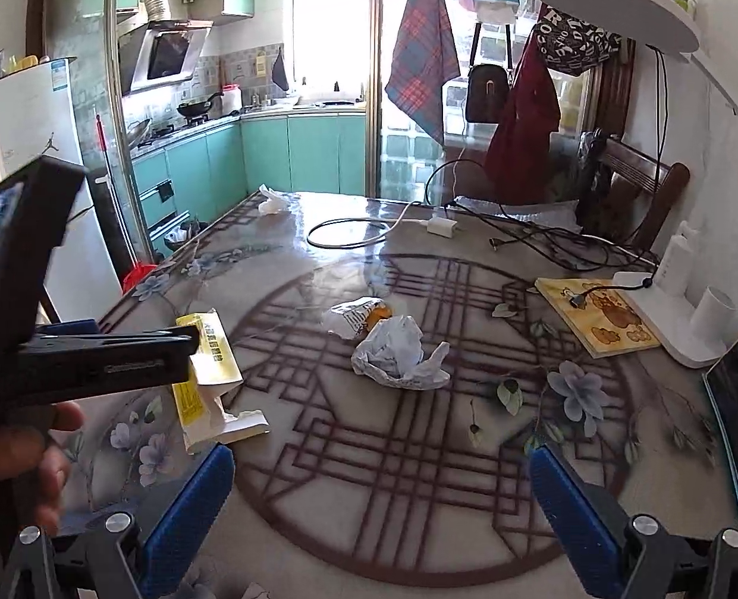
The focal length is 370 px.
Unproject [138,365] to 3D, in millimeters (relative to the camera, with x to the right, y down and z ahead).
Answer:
(-98, 25, 132)

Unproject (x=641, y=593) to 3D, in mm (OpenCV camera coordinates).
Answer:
(49, 51, 35)

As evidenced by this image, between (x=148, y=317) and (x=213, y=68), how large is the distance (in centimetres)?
340.0

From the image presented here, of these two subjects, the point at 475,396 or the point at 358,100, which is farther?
the point at 358,100

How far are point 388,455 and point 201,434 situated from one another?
0.151 meters

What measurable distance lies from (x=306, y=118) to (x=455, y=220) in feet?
7.550

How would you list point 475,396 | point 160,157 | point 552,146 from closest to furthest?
1. point 475,396
2. point 552,146
3. point 160,157

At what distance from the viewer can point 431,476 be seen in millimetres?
248

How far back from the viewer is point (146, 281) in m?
0.488

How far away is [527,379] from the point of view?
32.8cm

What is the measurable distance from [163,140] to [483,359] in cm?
234.3

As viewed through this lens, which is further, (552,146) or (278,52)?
(278,52)

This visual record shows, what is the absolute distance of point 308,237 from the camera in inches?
22.71

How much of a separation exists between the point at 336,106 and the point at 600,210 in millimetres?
2262

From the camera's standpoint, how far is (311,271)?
492mm

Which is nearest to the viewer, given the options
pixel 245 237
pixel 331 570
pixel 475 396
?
pixel 331 570

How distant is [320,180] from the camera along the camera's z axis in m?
2.750

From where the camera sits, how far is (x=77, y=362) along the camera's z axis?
102 mm

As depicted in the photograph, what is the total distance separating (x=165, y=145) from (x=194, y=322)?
2.158 metres

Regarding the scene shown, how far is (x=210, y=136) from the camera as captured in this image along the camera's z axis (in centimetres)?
227.9

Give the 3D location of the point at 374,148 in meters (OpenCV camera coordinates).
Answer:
(0.017, -0.507, 1.153)

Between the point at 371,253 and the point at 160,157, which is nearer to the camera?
the point at 371,253

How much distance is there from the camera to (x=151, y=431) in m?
0.275
